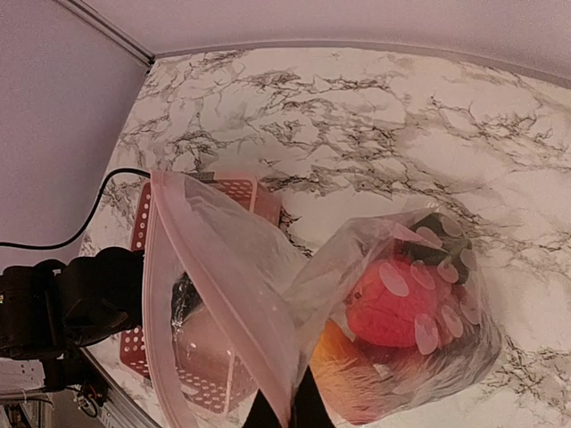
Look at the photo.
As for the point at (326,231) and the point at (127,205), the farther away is the point at (127,205).
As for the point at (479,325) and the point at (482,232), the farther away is the point at (482,232).
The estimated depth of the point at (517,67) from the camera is 0.303 meters.
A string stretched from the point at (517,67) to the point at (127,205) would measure 0.719 meters.
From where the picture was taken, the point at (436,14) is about 0.311 meters away.
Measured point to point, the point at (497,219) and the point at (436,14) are 0.273 meters apart.
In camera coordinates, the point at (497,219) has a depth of 0.289 meters.
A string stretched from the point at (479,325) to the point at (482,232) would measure 0.105 meters.
